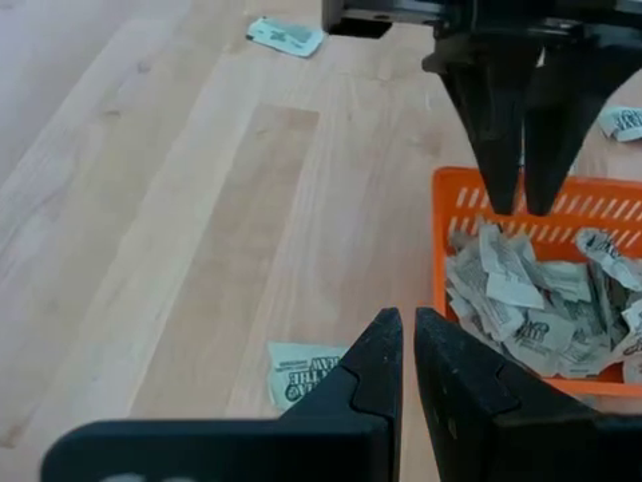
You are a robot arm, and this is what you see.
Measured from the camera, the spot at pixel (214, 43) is 37.3 cm away.
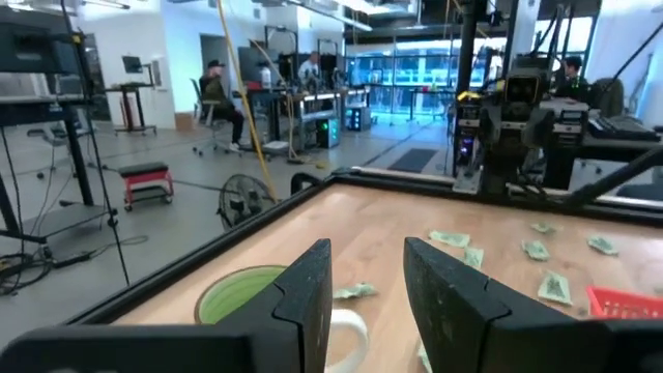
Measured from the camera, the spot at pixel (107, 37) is 504.3 cm away.
